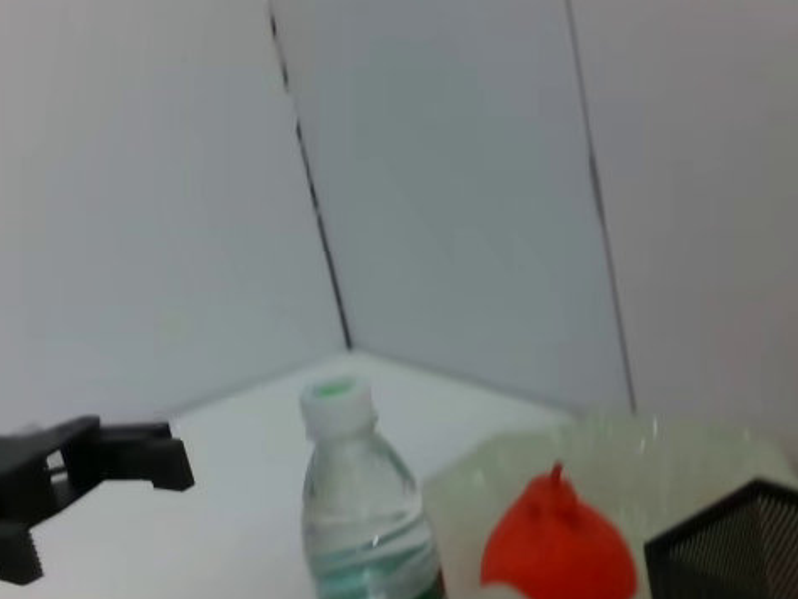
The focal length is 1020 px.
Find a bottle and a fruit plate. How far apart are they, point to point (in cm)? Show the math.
Bottle: at (370, 566), depth: about 44.8 cm
Fruit plate: at (673, 456), depth: about 62.1 cm
Gap across the image: about 18.3 cm
Depth gap = 62.1 - 44.8 = 17.3 cm
Total distance = sqrt(gap across the image^2 + depth gap^2) = sqrt(18.3^2 + 17.3^2) = 25.2 cm
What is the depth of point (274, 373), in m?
1.048
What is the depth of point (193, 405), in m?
1.006
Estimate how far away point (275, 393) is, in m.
0.994
